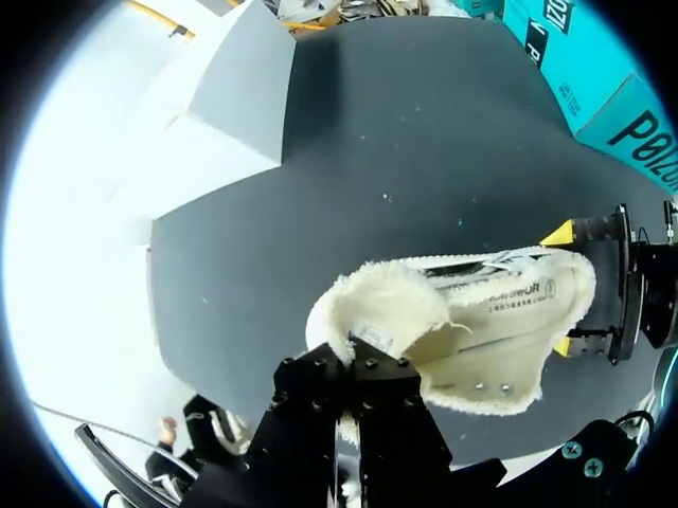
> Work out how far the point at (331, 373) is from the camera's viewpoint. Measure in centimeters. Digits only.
8.2
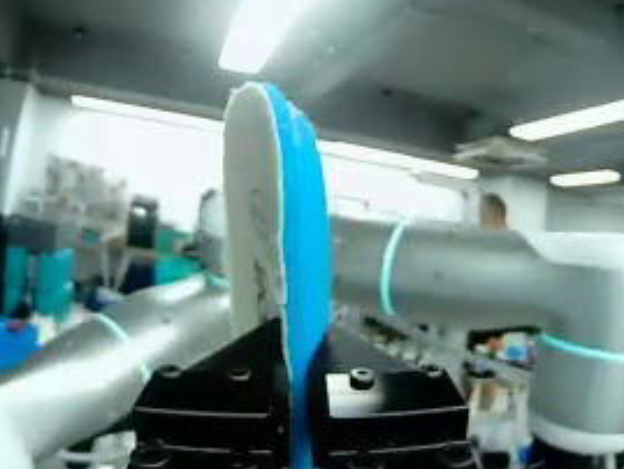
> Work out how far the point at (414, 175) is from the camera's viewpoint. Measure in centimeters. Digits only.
511.5
